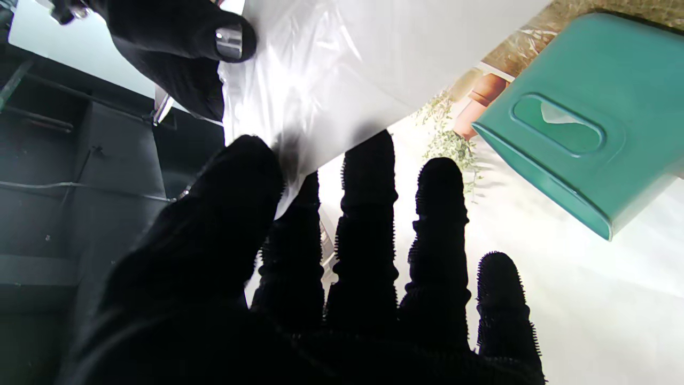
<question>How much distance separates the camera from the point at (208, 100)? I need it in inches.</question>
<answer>Looks like 7.5 inches.</answer>
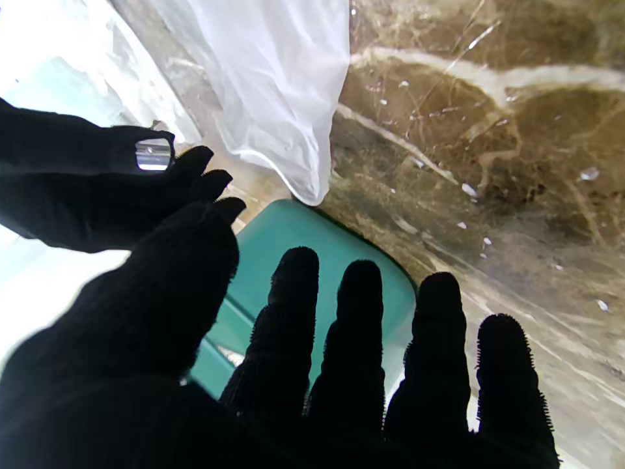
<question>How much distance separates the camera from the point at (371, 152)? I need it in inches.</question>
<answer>Looks like 6.5 inches.</answer>
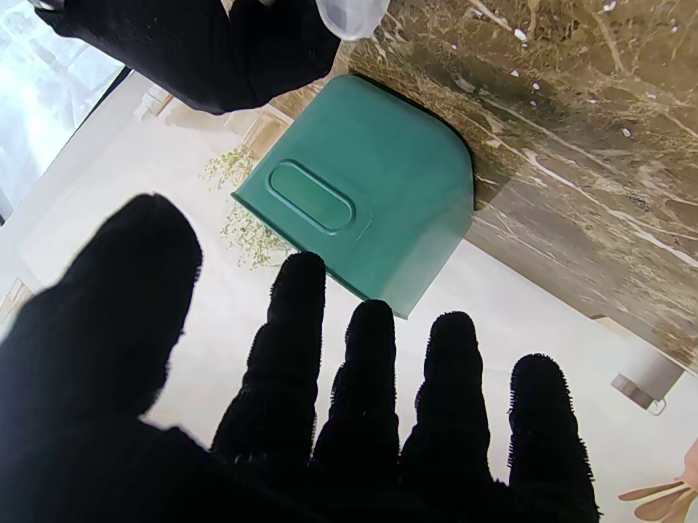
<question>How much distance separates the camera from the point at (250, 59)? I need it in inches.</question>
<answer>Looks like 7.6 inches.</answer>
